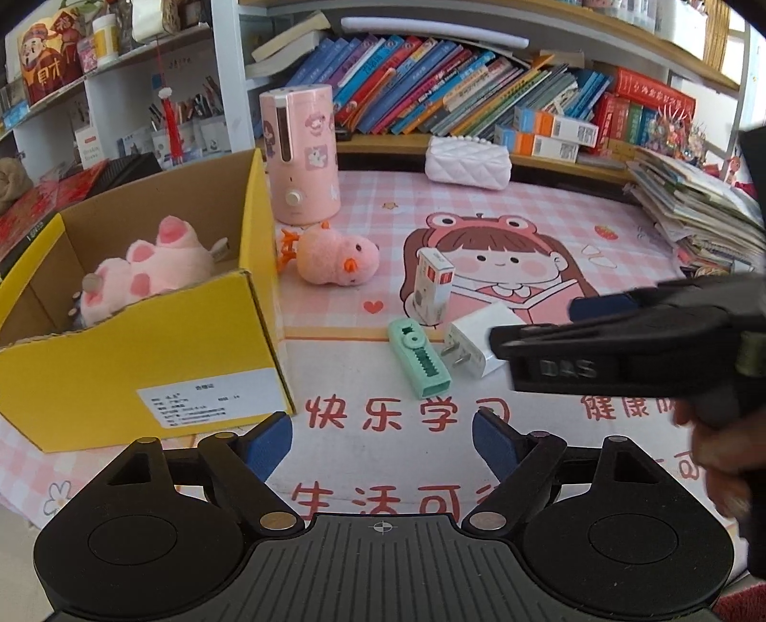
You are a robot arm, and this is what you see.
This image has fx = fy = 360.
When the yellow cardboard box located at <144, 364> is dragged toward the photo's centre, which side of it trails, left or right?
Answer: Left.
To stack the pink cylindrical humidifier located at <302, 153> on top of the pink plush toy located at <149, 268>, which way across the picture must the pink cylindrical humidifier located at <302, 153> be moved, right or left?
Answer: Left.
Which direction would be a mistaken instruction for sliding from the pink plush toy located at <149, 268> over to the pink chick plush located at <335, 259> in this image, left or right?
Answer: Left.
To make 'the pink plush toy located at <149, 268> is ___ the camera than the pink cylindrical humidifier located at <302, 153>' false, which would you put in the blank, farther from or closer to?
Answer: Farther from.
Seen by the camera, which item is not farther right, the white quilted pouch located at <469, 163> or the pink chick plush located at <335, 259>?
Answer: The pink chick plush.
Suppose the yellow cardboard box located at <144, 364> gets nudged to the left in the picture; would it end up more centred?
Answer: No.
